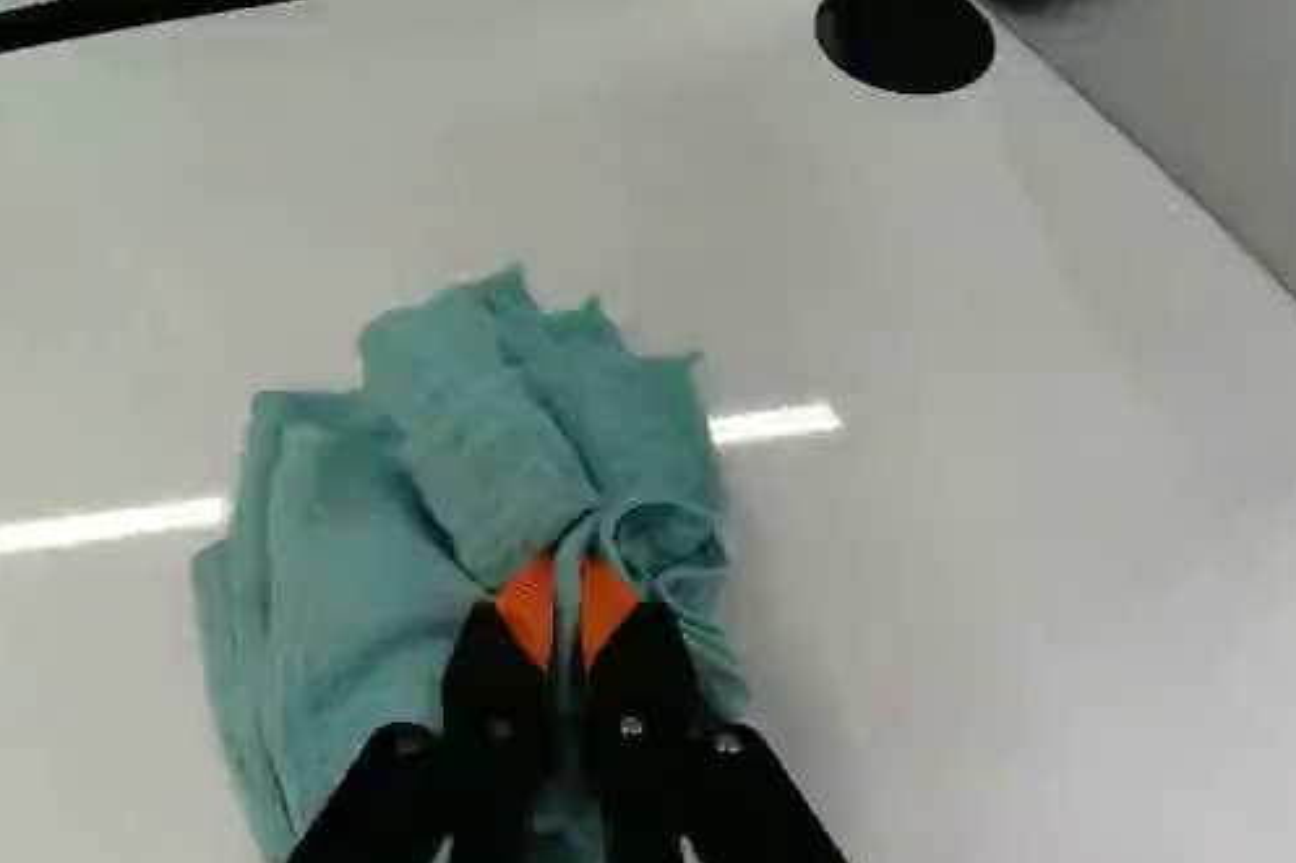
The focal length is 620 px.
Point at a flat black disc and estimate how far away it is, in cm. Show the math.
Location: (903, 29)
Edges: (813, 24), (995, 45)
Span in the image = √((995 − 813)² + (45 − 24)²) = 183 px
Real span ≈ 9.2 cm
Depth = focal length × real span ÷ span in the image = 620 × 9.2 ÷ 183 = 31.2 cm
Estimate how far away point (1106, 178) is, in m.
0.278
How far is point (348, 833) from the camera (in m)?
0.106
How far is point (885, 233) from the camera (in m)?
0.271
